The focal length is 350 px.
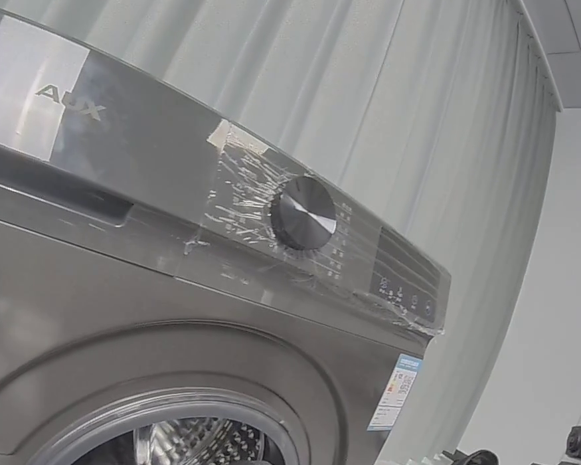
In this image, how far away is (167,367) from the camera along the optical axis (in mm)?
246

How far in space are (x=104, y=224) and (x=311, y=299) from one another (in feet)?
0.602

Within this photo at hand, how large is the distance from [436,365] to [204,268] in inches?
67.16

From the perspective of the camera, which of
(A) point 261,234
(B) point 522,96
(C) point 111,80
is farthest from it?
(B) point 522,96

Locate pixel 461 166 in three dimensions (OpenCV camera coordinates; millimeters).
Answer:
(761, -315, 1498)

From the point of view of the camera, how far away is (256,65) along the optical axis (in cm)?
86.8

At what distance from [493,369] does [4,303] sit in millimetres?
2706

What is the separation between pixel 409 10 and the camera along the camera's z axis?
122.1 centimetres

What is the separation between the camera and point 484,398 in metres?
2.087

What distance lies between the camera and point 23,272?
0.175 metres

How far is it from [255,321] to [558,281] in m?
2.622

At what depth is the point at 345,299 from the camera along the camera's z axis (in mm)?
331

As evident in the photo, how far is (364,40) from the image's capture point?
42.88 inches

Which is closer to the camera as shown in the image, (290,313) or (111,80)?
(111,80)

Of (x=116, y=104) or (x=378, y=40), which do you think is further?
(x=378, y=40)

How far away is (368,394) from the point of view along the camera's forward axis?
1.255 feet

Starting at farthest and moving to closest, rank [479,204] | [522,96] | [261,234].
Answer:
[522,96], [479,204], [261,234]

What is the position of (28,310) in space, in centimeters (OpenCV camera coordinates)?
(-16.6, 4.3, 17.8)

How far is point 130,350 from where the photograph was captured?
0.226 meters

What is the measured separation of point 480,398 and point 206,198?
262.1cm

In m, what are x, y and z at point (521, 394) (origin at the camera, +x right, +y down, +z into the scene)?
(1.602, 1.011, 1.937)

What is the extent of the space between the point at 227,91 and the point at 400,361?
68.4 centimetres

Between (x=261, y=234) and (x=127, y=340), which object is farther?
(x=261, y=234)
